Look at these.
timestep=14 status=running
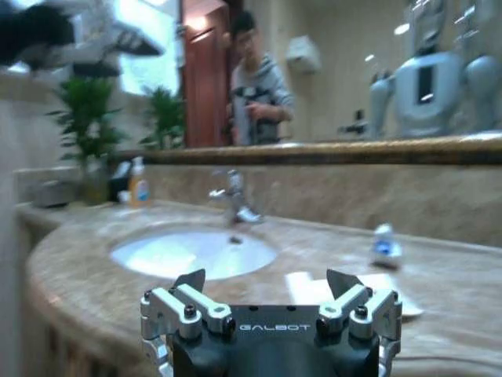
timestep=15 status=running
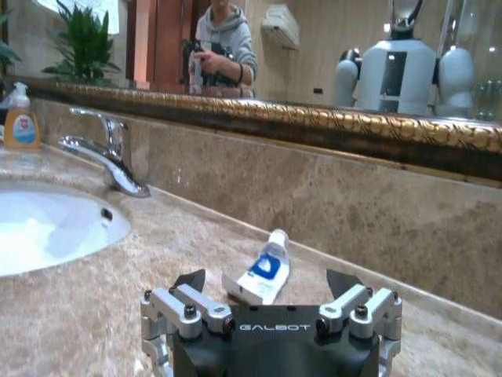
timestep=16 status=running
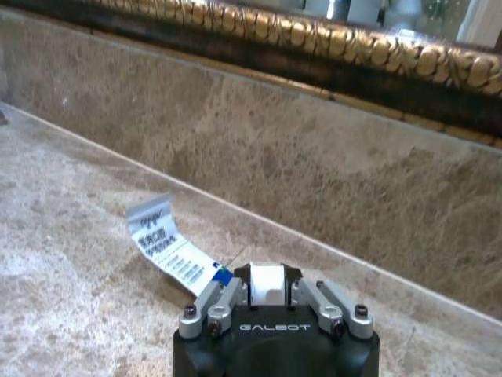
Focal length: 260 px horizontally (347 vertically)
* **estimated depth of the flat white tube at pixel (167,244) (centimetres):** 23
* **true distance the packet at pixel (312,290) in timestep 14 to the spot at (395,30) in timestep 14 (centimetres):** 300
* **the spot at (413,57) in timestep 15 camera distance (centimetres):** 101
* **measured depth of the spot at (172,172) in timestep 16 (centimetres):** 37
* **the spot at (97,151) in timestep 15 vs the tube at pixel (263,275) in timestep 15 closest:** tube at pixel (263,275) in timestep 15
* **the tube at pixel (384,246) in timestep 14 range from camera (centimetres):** 54
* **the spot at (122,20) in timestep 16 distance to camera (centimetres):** 34
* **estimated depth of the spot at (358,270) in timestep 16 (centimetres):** 28
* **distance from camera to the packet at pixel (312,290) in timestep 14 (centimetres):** 41
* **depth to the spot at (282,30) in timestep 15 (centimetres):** 231
